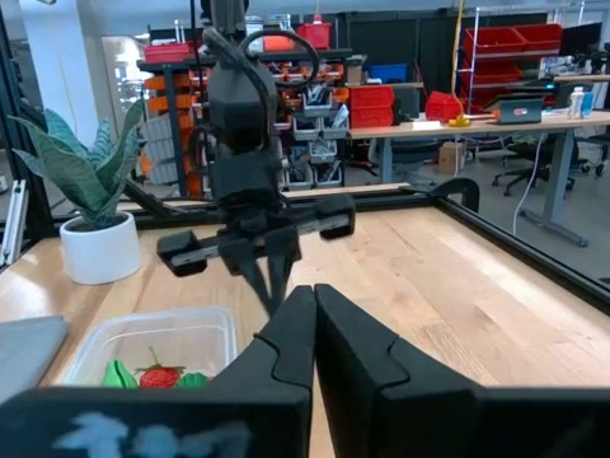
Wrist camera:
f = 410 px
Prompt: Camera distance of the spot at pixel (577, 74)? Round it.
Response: About 359cm from the camera.

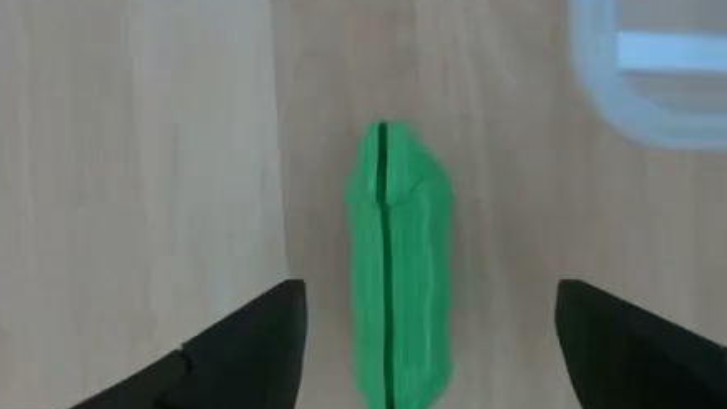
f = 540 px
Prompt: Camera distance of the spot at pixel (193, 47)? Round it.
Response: About 18cm from the camera.

